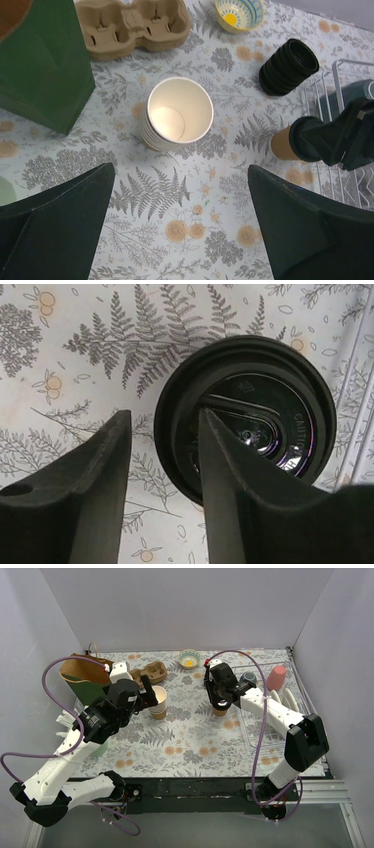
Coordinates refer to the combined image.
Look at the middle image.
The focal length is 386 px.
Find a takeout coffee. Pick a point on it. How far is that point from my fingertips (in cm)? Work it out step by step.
Where the fingertips would meet: pixel (163, 419), depth ≈ 14.9 cm
Takeout coffee: pixel (265, 389), depth ≈ 17.3 cm
Forward = object depth − fingertip depth = 17.3 − 14.9 = 2.4 cm
Right of the fingertips ≈ 4.6 cm
Down from the fingertips ≈ -1.0 cm
Total distance = √(forward² + right² + down²) = √(2.4² + 4.6² + (-1.0)²) = 5.3 cm
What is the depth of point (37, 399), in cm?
28.0
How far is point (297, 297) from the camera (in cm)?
27.4
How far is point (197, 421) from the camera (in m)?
0.18
